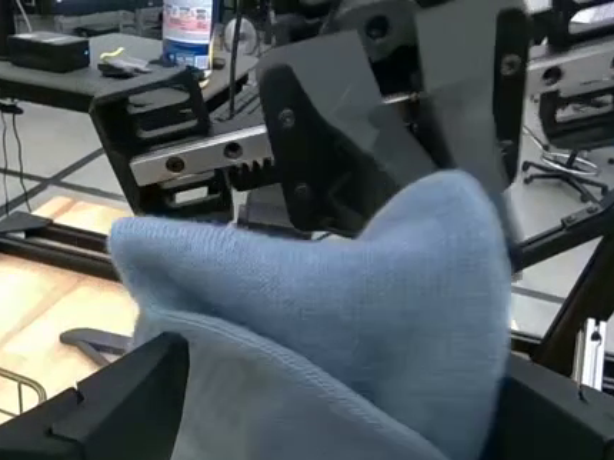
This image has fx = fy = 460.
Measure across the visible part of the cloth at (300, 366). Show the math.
True size ≈ 6.4 cm
Edge pixels: (188, 383), (508, 336)
Size in pixels = sqrt((508 - 188)^2 + (383 - 336)^2) = 323 px
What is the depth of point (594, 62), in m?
0.138
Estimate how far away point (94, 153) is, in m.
3.013
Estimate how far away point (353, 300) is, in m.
0.081
